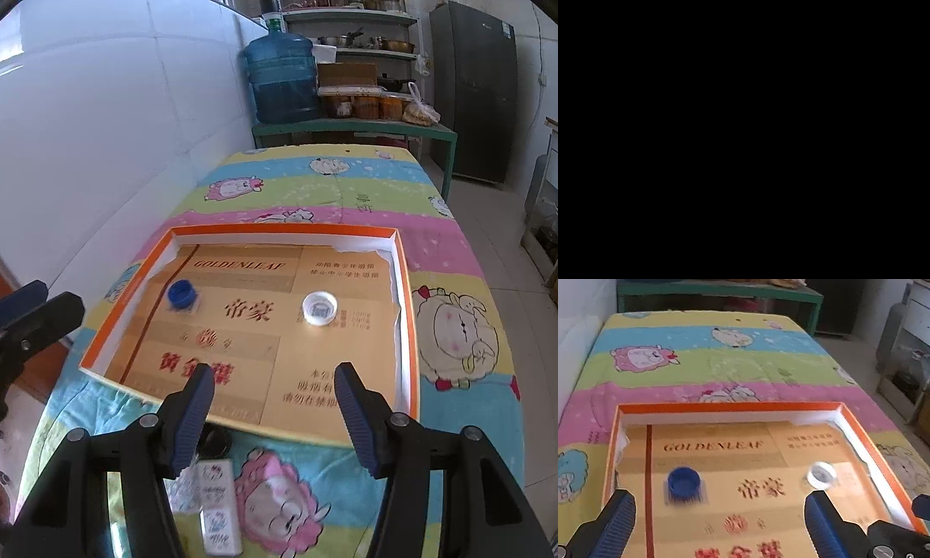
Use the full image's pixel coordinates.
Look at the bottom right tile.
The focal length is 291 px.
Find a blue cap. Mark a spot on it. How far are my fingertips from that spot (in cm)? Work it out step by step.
Where the fingertips would meet: at (722, 493), depth: about 13.1 cm
Blue cap: at (683, 481), depth: about 27.1 cm
Forward = object depth - fingertip depth = 27.1 - 13.1 = 14.0 cm
Right of the fingertips: about -3.7 cm
Down from the fingertips: about 2.6 cm
Straight-line distance = sqrt(forward^2 + right^2 + down^2) = sqrt(14.0^2 + (-3.7)^2 + 2.6^2) = 14.7 cm
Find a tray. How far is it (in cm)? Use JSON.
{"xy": [806, 511], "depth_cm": 11.4}
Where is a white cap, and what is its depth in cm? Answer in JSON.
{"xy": [821, 474], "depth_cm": 30.7}
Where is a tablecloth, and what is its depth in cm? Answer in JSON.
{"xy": [690, 363], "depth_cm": 49.9}
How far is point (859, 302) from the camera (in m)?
2.099
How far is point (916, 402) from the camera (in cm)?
127.1
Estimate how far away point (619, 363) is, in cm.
47.6
